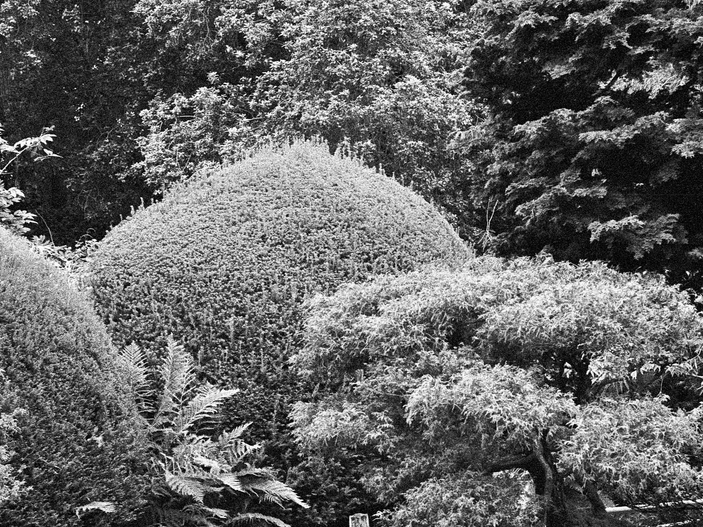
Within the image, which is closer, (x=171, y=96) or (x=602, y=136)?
(x=602, y=136)

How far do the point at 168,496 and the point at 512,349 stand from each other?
15.4ft

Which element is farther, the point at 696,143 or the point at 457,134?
the point at 457,134

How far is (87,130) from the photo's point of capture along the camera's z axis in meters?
26.8

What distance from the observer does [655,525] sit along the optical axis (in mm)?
9881

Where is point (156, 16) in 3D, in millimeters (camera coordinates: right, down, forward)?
(-3314, -4189, 22916)

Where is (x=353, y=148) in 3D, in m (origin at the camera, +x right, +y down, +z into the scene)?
(0.04, -1.70, 19.63)

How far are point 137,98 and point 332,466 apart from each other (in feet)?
46.1

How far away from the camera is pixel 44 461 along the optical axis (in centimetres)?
1112

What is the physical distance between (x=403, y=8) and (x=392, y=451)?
1164 centimetres

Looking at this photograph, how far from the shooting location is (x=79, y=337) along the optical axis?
1159 centimetres

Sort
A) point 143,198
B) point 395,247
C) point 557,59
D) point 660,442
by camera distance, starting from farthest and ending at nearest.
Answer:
point 143,198 → point 395,247 → point 557,59 → point 660,442

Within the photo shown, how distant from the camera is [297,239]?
13006 millimetres

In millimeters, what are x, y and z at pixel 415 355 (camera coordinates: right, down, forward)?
(451, 655, 9351)

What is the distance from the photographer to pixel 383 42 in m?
20.0

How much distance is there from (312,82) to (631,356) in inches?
469

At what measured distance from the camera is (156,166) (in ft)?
71.8

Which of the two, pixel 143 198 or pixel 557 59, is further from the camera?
pixel 143 198

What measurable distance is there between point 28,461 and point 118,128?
50.3 ft

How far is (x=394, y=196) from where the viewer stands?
44.9 ft

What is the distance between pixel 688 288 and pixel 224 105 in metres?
12.5

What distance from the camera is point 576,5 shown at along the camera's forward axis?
1067 centimetres

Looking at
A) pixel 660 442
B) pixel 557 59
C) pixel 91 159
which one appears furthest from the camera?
pixel 91 159
